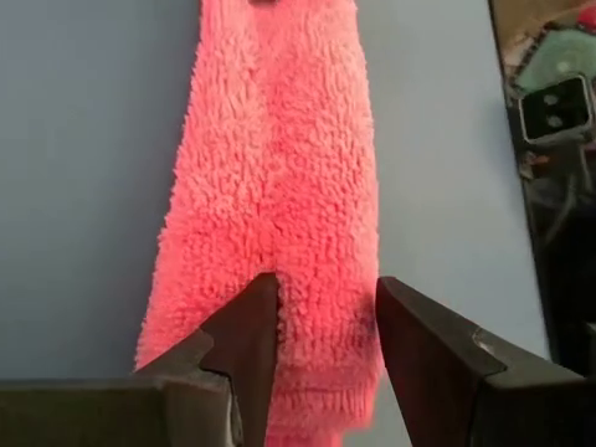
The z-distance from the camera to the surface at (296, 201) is 11.1 centimeters.
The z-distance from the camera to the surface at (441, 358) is 7.0 centimeters.
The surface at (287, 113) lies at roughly 11.8 centimeters from the camera.
